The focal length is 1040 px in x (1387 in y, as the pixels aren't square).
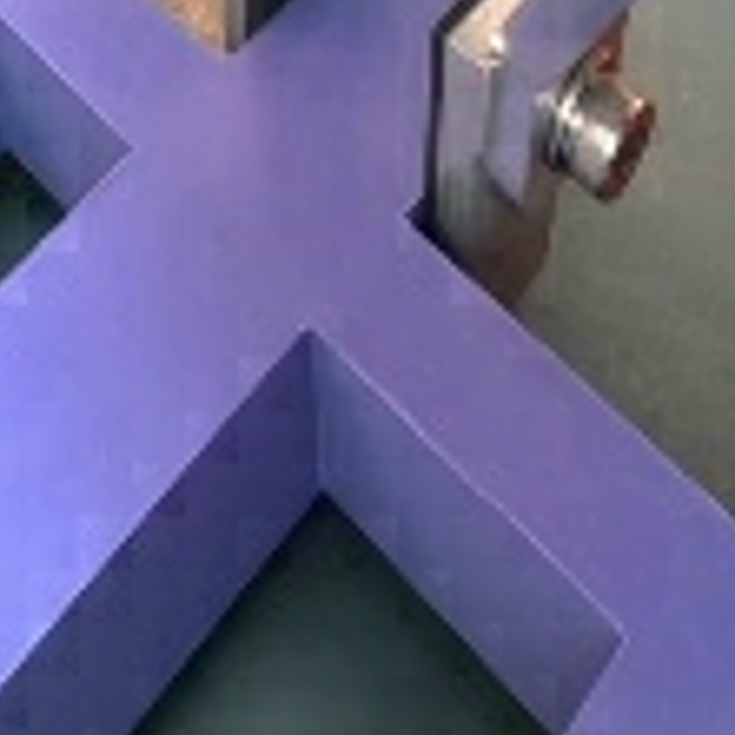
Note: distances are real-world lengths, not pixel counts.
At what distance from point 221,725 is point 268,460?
0.098ft

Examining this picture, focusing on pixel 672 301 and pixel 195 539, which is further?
pixel 672 301

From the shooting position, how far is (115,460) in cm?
11.0

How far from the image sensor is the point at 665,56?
18.5 cm

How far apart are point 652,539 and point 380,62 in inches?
2.32

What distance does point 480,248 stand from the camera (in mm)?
131

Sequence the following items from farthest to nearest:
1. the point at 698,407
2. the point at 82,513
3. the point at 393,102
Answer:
the point at 698,407 → the point at 393,102 → the point at 82,513

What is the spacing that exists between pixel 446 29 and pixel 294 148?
25mm

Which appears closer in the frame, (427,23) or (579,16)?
(579,16)

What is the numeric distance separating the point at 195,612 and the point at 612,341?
0.072 metres

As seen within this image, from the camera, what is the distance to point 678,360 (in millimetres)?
158

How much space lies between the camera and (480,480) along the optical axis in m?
0.108

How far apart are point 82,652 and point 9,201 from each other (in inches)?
3.34

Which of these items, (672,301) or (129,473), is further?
(672,301)

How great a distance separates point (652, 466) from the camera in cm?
10.9

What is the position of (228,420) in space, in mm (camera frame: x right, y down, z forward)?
(-15, 4, 112)

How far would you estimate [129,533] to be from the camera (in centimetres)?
10.6

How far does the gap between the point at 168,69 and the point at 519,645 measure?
71 mm

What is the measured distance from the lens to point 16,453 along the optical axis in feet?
0.362

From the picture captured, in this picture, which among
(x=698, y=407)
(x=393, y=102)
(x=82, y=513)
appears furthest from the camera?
(x=698, y=407)

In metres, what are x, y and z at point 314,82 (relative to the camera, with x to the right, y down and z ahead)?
(-0.007, -0.027, 0.134)

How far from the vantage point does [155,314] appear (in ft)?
0.387

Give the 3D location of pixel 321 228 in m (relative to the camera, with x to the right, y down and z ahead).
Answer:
(-0.006, -0.012, 0.124)
